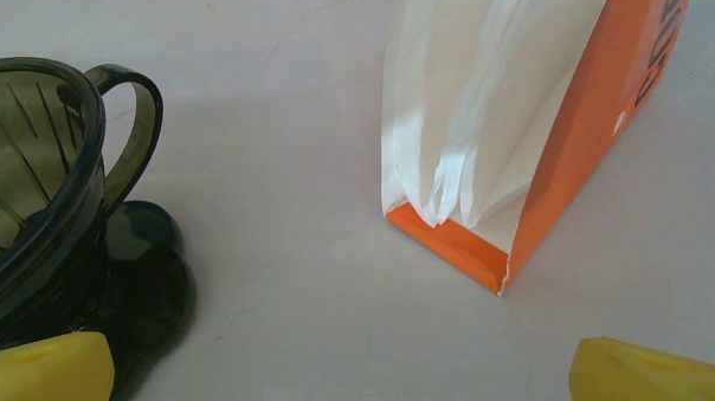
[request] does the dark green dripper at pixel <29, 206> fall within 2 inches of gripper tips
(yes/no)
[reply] No.
